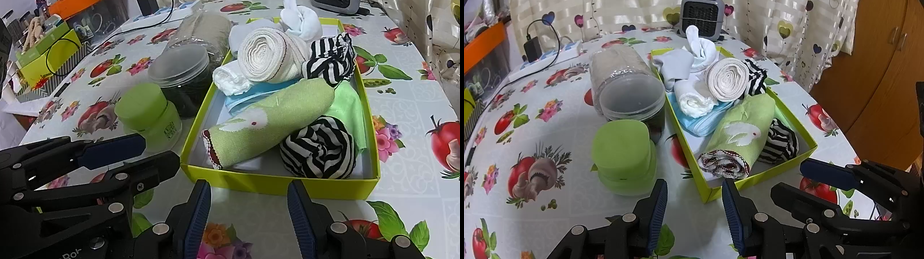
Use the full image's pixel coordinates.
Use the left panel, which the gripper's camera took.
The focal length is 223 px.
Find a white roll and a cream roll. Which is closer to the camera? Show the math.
White roll: pixel (229, 79), depth: about 21.1 cm
Cream roll: pixel (270, 57), depth: about 17.3 cm
Comparison: 17.3 < 21.1
Closer: cream roll
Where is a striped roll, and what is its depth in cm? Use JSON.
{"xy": [319, 153], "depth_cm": 15.0}
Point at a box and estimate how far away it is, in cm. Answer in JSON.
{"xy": [277, 182], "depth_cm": 15.2}
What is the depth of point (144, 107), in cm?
18.1
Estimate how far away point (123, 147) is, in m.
0.152
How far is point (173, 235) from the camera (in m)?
0.072
